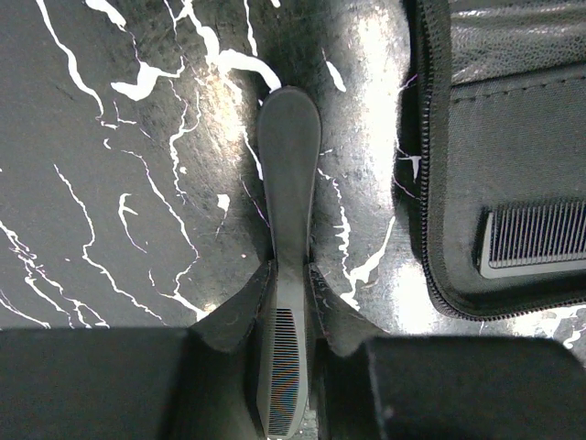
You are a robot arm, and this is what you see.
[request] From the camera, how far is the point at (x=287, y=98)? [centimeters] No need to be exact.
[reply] 11
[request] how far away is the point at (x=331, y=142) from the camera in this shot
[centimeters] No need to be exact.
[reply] 12
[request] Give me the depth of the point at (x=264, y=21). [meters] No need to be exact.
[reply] 0.10
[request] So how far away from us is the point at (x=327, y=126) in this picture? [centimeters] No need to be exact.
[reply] 12
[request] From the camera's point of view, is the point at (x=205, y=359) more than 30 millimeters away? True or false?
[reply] true
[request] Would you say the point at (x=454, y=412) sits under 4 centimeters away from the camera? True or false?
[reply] true
